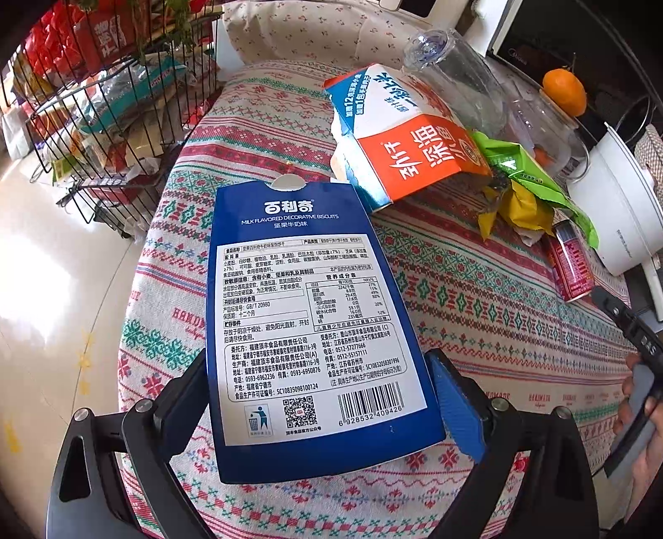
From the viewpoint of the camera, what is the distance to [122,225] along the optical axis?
43.6cm

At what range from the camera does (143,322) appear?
0.131 metres

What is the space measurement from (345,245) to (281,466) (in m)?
0.105

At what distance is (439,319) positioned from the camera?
174 millimetres

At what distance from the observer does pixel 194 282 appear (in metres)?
0.147

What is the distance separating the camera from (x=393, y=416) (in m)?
0.086

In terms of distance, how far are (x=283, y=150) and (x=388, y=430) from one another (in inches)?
8.93

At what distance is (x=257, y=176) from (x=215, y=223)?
3.24 inches

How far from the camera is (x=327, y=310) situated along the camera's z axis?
109mm

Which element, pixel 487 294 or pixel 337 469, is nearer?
pixel 337 469

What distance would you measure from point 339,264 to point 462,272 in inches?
5.09

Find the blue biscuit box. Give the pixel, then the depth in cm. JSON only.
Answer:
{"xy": [306, 316], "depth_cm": 10.6}

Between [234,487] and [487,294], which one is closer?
[234,487]

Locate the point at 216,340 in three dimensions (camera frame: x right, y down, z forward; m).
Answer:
(-0.047, 0.028, 0.094)

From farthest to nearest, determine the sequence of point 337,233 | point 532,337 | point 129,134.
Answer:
1. point 129,134
2. point 532,337
3. point 337,233

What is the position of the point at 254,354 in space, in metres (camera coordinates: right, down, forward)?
(-0.030, 0.033, 0.093)

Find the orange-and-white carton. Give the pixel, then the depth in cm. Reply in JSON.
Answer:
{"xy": [411, 136], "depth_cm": 14.1}

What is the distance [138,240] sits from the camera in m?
0.449

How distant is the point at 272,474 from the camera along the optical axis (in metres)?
0.068
